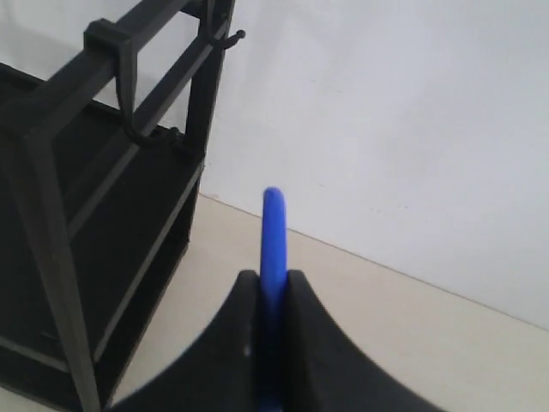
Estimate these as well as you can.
distance from camera to the point at (388, 217) = 540 mm.
lens-to-point at (25, 196) distance = 141 mm.
the point at (197, 331) observed depth = 488 mm.
depth of the point at (223, 293) = 526 mm.
the point at (173, 51) distance from viewpoint = 448 mm.
distance camera to the point at (204, 301) = 513 mm.
the point at (67, 27) range from camera = 466 mm.
the point at (204, 301) ↔ the point at (25, 196) distance = 395 mm.
